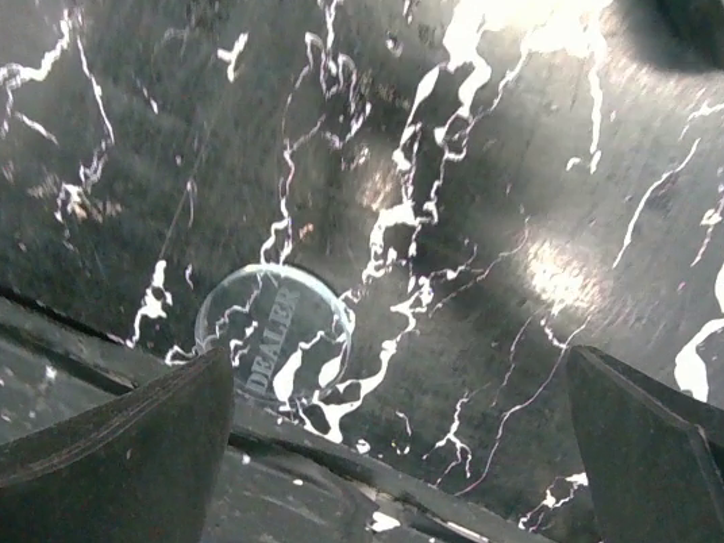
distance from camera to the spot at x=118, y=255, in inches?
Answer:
Around 9.7 in
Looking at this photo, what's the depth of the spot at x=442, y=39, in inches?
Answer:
Around 7.9 in
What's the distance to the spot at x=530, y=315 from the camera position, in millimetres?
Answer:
Around 231 mm
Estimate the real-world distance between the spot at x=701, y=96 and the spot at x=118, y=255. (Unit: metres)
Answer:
Around 0.229 m
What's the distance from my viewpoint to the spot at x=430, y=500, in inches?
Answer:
Around 10.9 in
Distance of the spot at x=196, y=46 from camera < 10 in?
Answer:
Yep
